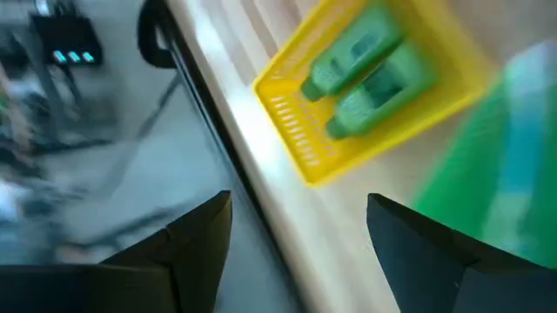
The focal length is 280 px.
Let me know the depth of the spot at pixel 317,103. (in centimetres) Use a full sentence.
Along the camera's viewing axis, the spot at pixel 317,103 is 27.7 cm out.
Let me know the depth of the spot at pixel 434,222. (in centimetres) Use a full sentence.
Along the camera's viewing axis, the spot at pixel 434,222 is 7.5 cm out.
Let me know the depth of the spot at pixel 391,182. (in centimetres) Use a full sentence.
Along the camera's viewing axis, the spot at pixel 391,182 is 25.3 cm out.
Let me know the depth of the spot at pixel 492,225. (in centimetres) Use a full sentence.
Along the camera's viewing axis, the spot at pixel 492,225 is 19.1 cm out.
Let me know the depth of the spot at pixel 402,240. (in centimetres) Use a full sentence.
Along the camera's viewing axis, the spot at pixel 402,240 is 7.8 cm out.
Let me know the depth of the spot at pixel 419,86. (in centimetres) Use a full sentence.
Along the camera's viewing axis, the spot at pixel 419,86 is 19.3 cm out.
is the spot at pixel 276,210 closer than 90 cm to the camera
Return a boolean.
True
